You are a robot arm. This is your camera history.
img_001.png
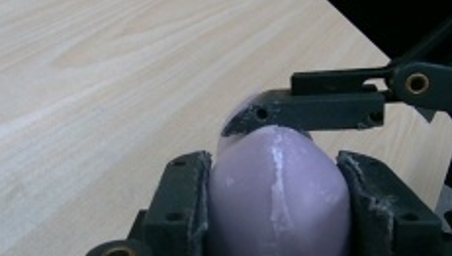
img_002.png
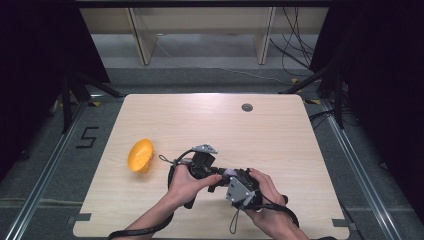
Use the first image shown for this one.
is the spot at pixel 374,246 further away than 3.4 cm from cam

Yep.

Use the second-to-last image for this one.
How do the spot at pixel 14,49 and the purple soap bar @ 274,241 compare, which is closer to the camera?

The purple soap bar @ 274,241.

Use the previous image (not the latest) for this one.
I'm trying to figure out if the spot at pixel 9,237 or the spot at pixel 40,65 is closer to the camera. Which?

The spot at pixel 9,237.

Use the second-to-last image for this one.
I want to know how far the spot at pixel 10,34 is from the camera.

About 24.5 cm.

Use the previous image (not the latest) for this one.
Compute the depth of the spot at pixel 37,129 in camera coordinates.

About 22.1 cm.

